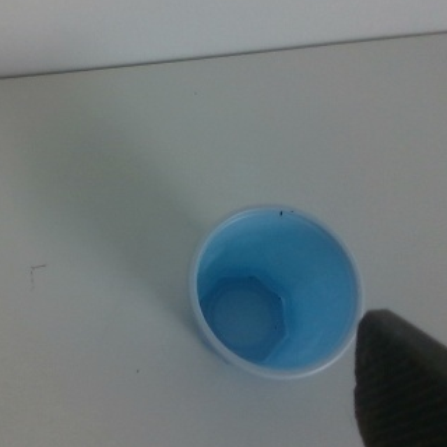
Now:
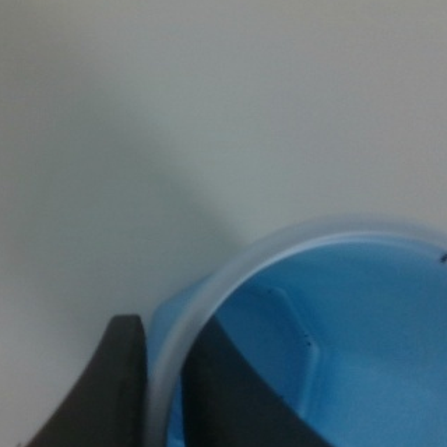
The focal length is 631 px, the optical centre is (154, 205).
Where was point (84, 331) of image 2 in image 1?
[170, 327]
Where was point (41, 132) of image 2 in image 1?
[142, 230]
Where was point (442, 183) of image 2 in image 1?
[361, 243]
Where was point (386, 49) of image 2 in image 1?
[320, 175]
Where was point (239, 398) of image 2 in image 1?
on the gripper
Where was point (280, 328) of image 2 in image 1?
[272, 320]
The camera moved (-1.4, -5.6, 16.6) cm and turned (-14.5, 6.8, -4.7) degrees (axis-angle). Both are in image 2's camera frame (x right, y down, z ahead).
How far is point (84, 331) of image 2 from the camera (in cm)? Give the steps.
In image 1: (170, 327)
Lens distortion: small
Corrected for the turn = (170, 327) rotated by (14.5, -6.8, 4.7) degrees = (92, 164)
Shift in y = 164 - 331 = -167 px
Pixels from centre = 164 - 205 = -41 px
Depth = (focal length * move down - pixels from centre * move ahead) / shift = (631 * (-5.6) - (-41) * 16.6) / (-167) = (-3533.6 - (-680.6)) / (-167) = -2853 / (-167) = 17.1 cm
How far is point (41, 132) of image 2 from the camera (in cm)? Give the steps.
In image 1: (142, 230)
Lens distortion: small
Corrected for the turn = (142, 230) rotated by (14.5, -6.8, 4.7) degrees = (70, 63)
Shift in y = 63 - 132 = -69 px
Pixels from centre = 63 - 205 = -142 px
Depth = (focal length * move down - pixels from centre * move ahead) / shift = (631 * (-5.6) - (-142) * 16.6) / (-69) = (-3533.6 - (-2357.2)) / (-69) = -1176.4 / (-69) = 17.0 cm
